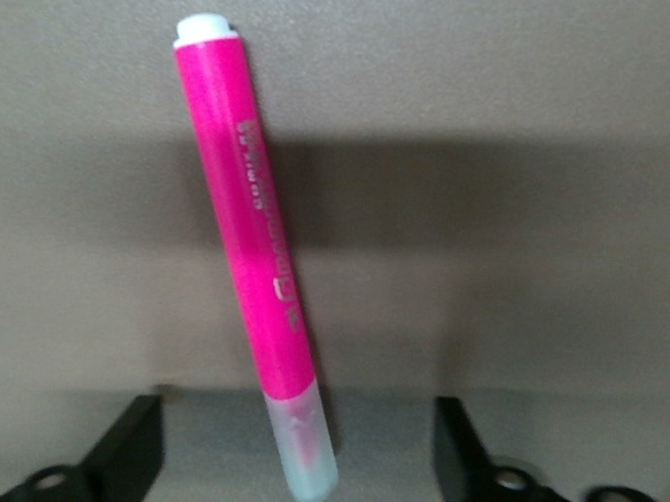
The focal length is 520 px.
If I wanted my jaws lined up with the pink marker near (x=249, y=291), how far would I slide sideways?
Left by 1.0 cm
